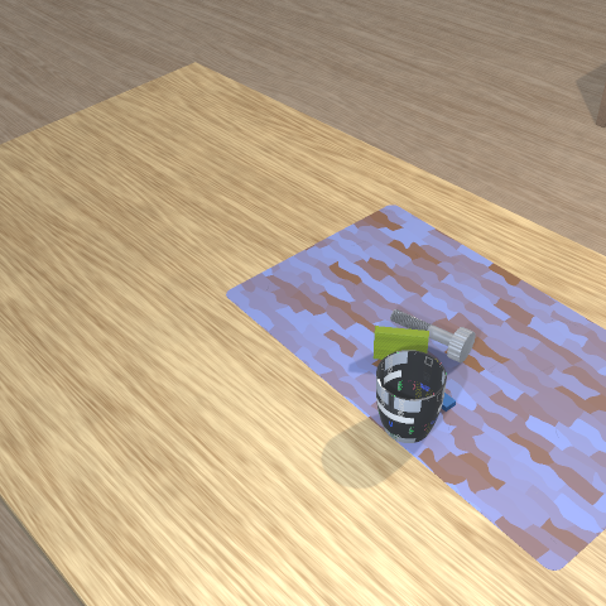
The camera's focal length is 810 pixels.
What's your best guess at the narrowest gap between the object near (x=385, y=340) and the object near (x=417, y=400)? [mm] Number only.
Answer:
74
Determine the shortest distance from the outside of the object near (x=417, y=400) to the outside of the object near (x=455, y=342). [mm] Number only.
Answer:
90
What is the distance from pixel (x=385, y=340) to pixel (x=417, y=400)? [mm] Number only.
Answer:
175
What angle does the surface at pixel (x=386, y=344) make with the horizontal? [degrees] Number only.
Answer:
90
